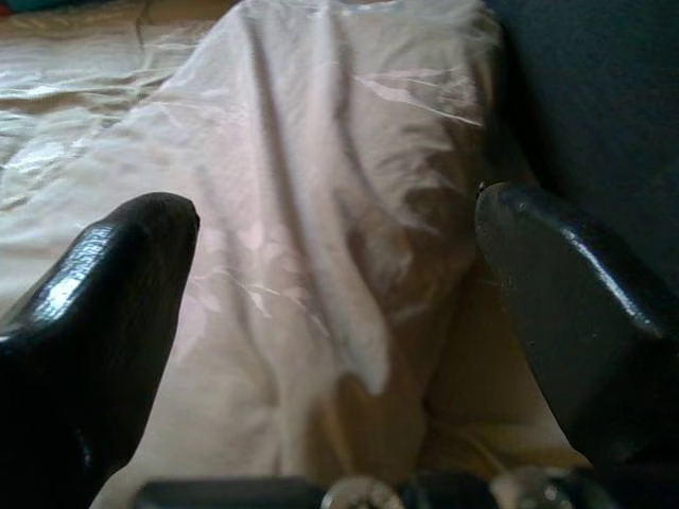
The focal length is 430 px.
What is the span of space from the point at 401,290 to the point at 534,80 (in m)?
0.31

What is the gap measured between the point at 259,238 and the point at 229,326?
61 mm

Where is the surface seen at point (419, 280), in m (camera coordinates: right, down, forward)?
(0.052, 0.019, 0.268)

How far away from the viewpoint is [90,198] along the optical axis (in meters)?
0.33

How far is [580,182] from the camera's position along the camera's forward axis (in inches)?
14.79

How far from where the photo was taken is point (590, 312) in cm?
6.5

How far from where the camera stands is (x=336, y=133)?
0.33 m

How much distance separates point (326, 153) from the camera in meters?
0.31

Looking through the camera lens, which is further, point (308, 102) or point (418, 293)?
point (308, 102)

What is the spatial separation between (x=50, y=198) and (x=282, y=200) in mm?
199

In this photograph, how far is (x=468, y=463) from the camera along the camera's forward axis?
11.08 inches

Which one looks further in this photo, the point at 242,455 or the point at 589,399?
the point at 242,455

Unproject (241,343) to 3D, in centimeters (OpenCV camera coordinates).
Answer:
(-4.9, 4.8, 22.2)

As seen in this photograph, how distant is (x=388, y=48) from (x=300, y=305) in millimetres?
302

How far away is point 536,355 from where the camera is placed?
80mm

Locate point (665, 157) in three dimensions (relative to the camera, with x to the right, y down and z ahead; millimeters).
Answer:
(224, -63, 288)

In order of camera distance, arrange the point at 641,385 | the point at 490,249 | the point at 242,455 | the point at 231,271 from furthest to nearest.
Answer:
the point at 231,271
the point at 242,455
the point at 490,249
the point at 641,385

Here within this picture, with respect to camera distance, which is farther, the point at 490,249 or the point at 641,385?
the point at 490,249

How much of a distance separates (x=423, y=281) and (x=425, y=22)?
304mm

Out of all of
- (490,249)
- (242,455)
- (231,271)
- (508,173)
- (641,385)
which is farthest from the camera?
(508,173)

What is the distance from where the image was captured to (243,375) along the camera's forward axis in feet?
0.69

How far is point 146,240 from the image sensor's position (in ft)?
0.23

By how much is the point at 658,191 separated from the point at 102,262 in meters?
0.35
